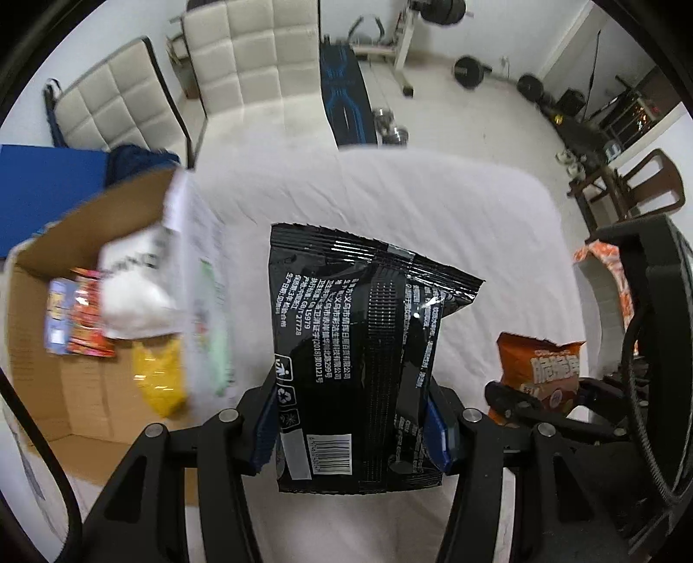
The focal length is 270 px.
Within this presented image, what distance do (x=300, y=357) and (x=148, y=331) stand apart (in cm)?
22.9

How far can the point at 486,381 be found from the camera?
10.87 inches

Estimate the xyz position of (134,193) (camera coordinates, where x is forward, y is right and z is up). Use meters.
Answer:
(0.181, -0.207, 0.098)

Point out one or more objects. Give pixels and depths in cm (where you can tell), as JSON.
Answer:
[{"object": "black snack bag", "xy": [355, 347], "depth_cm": 8.7}, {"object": "white tablecloth", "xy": [390, 195], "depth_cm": 30.5}, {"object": "blue board", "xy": [43, 186]}, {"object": "orange bag", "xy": [539, 368], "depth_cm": 13.2}, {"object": "open cardboard box", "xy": [52, 390]}]

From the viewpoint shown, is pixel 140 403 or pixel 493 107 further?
pixel 493 107

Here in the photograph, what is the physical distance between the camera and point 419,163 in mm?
322

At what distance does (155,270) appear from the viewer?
0.674 feet

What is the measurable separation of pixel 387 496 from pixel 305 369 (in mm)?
273

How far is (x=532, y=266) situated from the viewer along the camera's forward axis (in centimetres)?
32.0

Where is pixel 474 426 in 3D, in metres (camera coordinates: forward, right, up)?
(0.068, 0.039, -0.040)

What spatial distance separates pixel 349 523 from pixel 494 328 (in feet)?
0.995

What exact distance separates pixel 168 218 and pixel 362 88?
140.7cm

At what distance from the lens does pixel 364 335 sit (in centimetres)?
8.7

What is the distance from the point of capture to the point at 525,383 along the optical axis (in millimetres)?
133

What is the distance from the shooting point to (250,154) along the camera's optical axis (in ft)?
2.150

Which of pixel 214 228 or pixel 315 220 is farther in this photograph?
pixel 315 220

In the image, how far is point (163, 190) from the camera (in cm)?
19.6

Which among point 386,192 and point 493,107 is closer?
point 386,192
